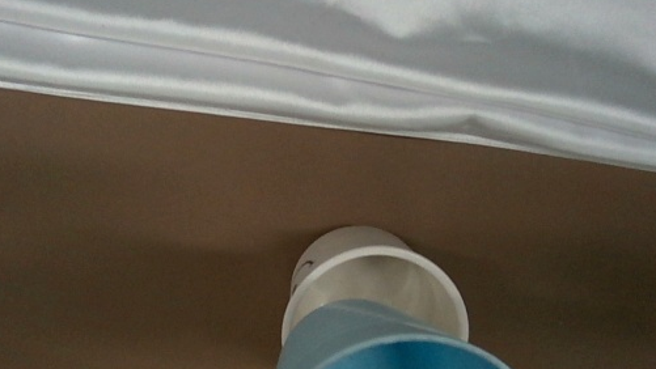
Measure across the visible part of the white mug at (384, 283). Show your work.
Physical span: about 8.7 cm
Edges: (291, 286), (453, 282)
Apparent span = sqrt((453 - 291)^2 + (286 - 282)^2) = 162 px
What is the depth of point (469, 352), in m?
0.15
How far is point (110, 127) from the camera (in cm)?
31.3
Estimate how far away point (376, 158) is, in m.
0.32
